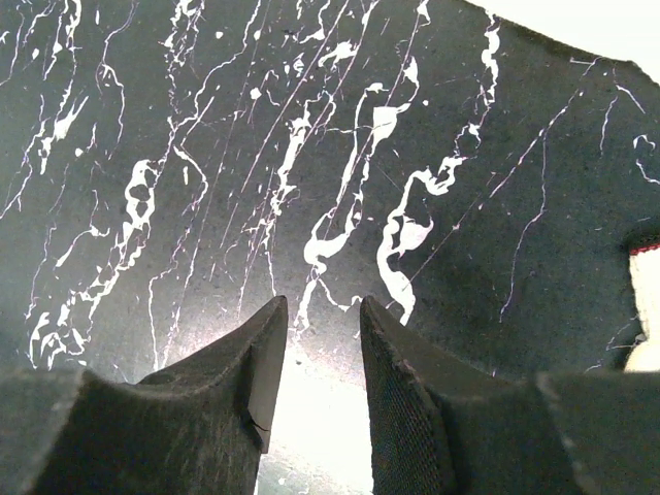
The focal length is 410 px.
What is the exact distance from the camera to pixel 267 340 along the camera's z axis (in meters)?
0.101

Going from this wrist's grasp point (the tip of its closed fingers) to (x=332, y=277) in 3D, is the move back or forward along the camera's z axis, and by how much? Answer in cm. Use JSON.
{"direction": "forward", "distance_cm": 6.7}

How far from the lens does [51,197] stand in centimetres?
28.0

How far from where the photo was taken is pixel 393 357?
87 millimetres

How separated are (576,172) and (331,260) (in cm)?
12.4

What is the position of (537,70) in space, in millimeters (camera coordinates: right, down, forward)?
(99, -87, 192)

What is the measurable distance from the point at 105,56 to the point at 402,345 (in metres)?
0.293

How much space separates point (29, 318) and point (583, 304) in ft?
1.112

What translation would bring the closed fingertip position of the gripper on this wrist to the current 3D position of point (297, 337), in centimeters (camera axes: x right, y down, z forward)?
(-1.6, 2.7, 7.0)

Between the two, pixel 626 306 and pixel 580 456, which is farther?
pixel 626 306

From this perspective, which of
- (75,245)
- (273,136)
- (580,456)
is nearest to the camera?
(580,456)

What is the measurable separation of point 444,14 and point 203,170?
0.521 feet

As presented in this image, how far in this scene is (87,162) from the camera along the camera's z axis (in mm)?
272

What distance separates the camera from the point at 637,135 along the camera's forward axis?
0.178 m

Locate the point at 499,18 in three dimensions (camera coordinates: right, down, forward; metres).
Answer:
(0.084, -0.116, 0.199)

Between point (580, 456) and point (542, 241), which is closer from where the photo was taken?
point (580, 456)

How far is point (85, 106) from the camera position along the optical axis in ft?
0.906

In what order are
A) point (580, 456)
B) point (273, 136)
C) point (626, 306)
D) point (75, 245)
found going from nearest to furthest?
1. point (580, 456)
2. point (626, 306)
3. point (273, 136)
4. point (75, 245)

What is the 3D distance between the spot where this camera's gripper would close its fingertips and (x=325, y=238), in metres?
0.074

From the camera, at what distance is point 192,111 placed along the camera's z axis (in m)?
0.249

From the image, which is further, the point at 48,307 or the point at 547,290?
the point at 48,307

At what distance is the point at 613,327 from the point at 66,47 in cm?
37.6

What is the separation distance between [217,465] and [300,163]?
18.3 cm

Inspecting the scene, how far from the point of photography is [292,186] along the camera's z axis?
8.91 inches

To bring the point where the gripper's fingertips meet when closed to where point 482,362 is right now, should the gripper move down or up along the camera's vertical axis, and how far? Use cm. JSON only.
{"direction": "down", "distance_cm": 3.3}

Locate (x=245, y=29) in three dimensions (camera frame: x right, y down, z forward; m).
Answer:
(-0.051, -0.134, 0.242)

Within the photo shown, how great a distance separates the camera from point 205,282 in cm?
23.9
